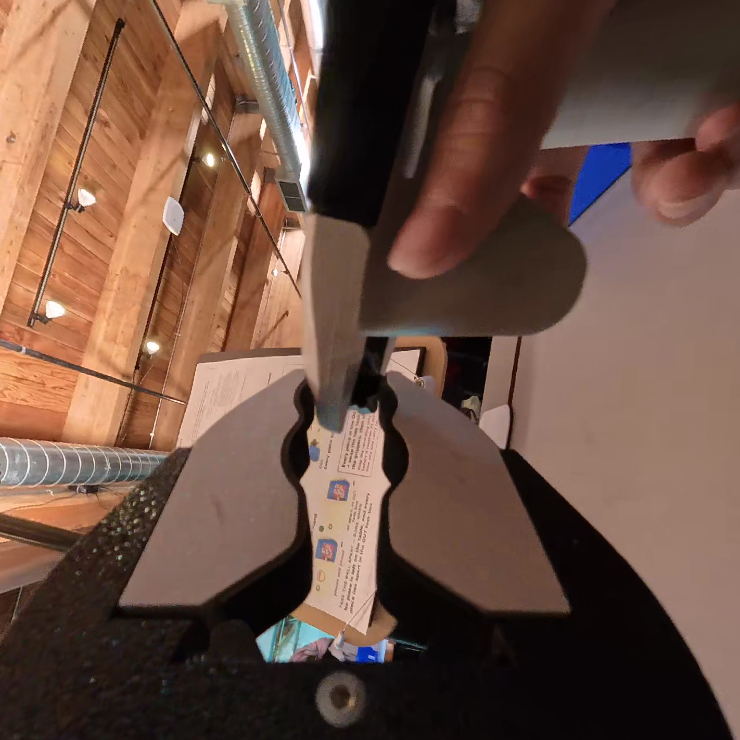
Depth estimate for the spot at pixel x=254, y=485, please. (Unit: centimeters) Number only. 8.0
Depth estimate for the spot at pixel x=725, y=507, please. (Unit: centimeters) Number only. 14.9
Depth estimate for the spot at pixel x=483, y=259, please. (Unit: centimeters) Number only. 9.3
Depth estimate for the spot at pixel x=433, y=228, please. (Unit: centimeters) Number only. 8.3
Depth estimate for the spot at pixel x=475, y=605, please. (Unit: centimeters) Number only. 6.0
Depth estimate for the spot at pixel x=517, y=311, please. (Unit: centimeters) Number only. 9.4
